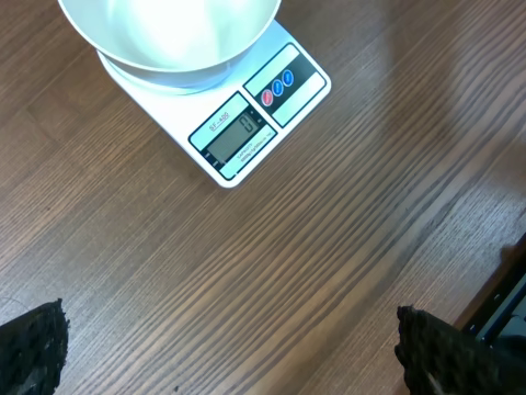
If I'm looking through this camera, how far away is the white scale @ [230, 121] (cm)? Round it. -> 33 cm
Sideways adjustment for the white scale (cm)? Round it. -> 1 cm to the left
